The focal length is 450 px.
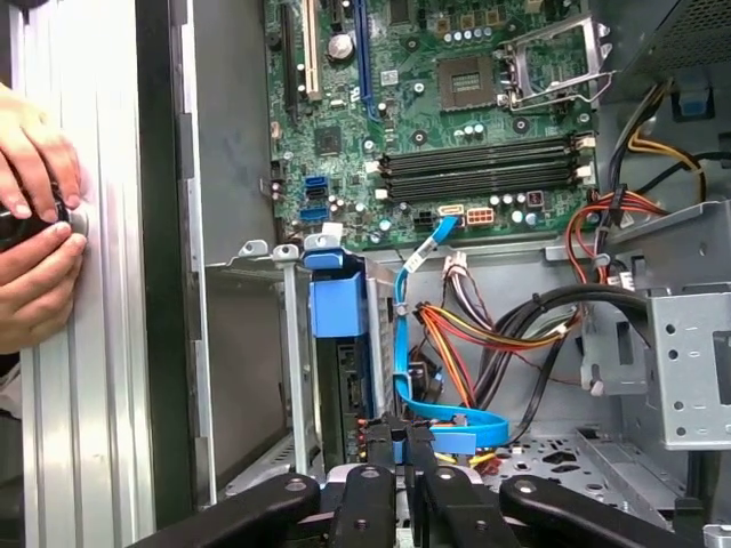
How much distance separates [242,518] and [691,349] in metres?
0.176

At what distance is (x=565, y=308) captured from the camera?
0.301m

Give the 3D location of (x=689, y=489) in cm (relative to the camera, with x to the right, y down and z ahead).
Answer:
(13.8, 8.9, 19.0)

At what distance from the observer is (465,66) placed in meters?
0.340

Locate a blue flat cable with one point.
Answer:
(489, 432)

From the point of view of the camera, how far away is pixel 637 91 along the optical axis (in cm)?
31.7

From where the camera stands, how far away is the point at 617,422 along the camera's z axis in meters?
0.321

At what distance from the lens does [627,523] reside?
0.307 ft

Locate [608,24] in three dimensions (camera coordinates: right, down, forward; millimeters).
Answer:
(163, -171, 299)

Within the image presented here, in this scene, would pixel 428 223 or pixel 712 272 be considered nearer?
pixel 712 272

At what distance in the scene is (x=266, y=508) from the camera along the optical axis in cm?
9.7

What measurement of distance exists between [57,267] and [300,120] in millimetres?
242

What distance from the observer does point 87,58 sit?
1.387ft

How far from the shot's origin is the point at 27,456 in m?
0.413

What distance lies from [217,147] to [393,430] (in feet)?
0.693

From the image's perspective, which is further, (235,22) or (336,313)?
(235,22)

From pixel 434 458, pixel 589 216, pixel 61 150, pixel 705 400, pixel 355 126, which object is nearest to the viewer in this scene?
pixel 434 458

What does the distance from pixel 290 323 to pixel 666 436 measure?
0.165m
